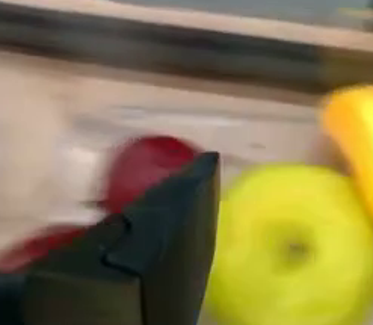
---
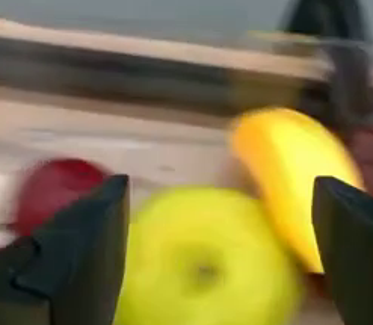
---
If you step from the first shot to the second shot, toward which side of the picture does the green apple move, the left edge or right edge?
Left edge.

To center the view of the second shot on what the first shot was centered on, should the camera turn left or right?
Left.

